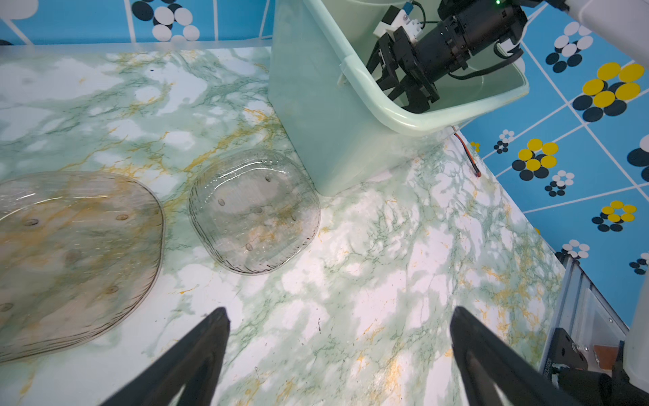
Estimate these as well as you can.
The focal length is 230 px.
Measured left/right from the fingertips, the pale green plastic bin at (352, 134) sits 18 mm right.
